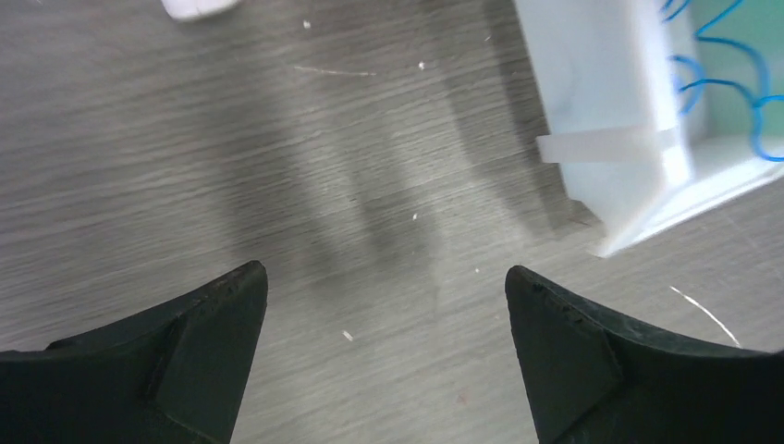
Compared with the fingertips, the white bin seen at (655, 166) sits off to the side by 9.6 cm to the right.
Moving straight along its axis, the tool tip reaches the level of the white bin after 2.4 cm.
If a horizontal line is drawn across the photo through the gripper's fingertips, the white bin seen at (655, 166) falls above it.
